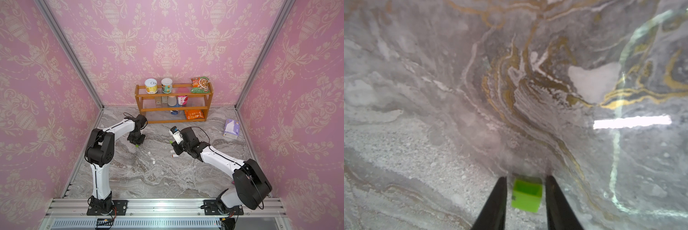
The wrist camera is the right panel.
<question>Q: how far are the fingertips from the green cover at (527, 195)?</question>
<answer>6 millimetres</answer>
